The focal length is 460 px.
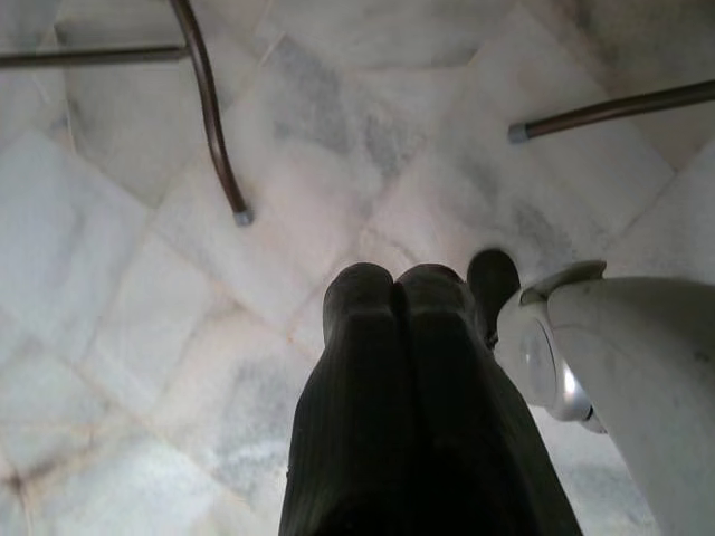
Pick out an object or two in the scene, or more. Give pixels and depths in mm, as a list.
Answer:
- pale tiled floor [134,279]: 707 mm

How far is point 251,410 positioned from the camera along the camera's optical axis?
0.688 meters

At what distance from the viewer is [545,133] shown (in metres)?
0.580

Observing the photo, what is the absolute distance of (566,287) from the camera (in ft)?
0.829

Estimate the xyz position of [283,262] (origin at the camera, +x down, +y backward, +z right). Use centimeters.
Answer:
(-0.9, -67.1, -11.1)

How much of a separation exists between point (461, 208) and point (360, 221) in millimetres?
142

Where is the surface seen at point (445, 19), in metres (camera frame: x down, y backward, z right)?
(-0.343, -0.631, 0.117)

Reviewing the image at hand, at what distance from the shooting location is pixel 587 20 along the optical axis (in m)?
0.609

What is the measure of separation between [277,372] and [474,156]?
41.5 cm

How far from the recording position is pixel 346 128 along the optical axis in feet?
2.144

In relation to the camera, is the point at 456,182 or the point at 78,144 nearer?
the point at 456,182

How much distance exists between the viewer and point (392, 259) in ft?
2.130

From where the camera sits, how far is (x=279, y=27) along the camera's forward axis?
0.662 metres

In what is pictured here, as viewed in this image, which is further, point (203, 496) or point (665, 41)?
point (203, 496)

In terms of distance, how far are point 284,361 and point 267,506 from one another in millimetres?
222

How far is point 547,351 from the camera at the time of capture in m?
0.264

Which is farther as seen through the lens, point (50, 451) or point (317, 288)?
point (50, 451)

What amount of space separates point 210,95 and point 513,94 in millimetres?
395
